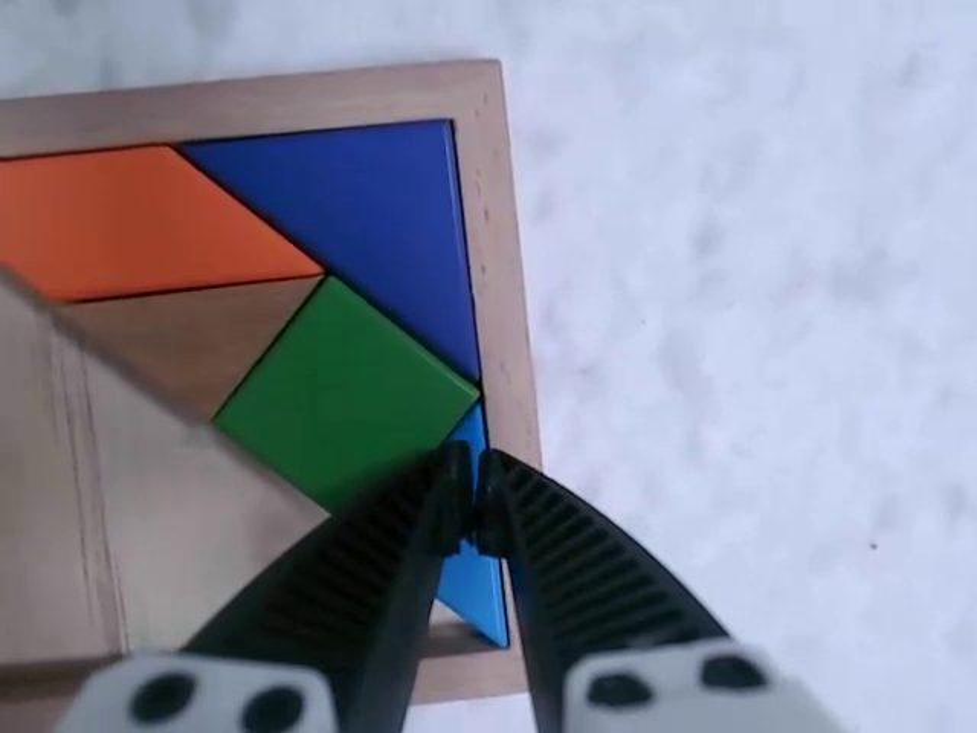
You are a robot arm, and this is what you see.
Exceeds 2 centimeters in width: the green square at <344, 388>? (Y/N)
Y

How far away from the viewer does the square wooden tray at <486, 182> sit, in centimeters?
13.0 centimeters

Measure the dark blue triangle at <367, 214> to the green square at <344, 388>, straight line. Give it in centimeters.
3.3 centimeters

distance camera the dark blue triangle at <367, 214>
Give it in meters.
0.128 meters

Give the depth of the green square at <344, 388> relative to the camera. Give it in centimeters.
13.2 centimeters

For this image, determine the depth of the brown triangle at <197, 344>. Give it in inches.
5.1 inches

